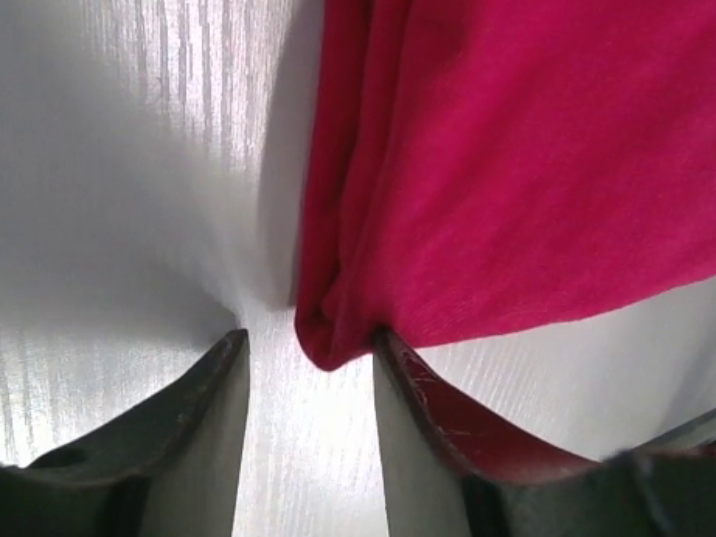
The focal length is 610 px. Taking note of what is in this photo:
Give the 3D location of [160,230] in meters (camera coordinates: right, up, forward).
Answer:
(-0.040, 0.008, 0.119)

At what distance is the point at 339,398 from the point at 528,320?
0.062m

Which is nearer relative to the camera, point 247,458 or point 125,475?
point 125,475

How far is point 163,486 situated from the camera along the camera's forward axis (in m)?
0.066

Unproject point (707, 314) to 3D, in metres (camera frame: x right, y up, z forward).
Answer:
(0.174, -0.023, 0.310)

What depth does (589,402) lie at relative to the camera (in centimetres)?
28.7

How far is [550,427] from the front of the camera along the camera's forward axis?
278 millimetres

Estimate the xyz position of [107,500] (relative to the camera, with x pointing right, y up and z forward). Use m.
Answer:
(-0.021, -0.019, 0.049)

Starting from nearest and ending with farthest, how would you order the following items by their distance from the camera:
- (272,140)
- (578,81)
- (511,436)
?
1. (511,436)
2. (272,140)
3. (578,81)

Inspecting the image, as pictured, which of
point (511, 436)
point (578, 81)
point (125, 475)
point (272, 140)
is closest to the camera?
point (125, 475)

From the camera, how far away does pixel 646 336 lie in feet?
0.930

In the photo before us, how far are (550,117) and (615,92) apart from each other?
0.89 inches

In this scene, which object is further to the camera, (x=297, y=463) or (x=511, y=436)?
(x=297, y=463)

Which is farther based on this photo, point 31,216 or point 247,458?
point 247,458

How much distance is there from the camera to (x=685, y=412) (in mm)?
377

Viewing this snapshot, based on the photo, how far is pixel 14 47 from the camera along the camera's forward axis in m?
0.089

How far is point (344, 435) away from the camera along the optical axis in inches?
7.60

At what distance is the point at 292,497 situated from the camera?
0.642ft

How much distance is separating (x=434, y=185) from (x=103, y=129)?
7.2 centimetres

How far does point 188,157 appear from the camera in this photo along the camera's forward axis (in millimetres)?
115

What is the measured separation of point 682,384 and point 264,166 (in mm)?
309

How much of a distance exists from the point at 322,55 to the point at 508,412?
0.175 metres

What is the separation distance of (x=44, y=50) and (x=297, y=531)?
0.174 m
